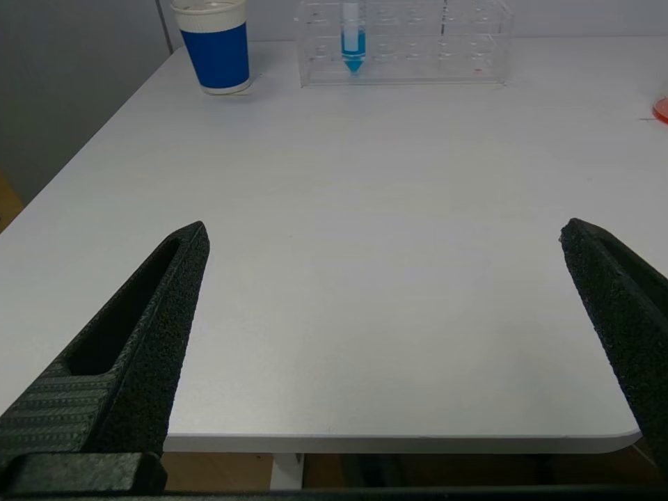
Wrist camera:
Estimate the true distance between pixel (x=420, y=427) and pixel (x=479, y=193). Reply in plain English. -> Estimated: 0.199 metres.
Would you say pixel (x=76, y=244) or pixel (x=420, y=427) is farther from the camera? Reply in plain English. -> That's pixel (x=76, y=244).
Judging from the image, how far is pixel (x=436, y=326) from pixel (x=40, y=357)? Reply in plain English. -> Straight line: 0.223 metres.
camera to pixel (x=479, y=193) longer than camera to pixel (x=436, y=326)? -> yes
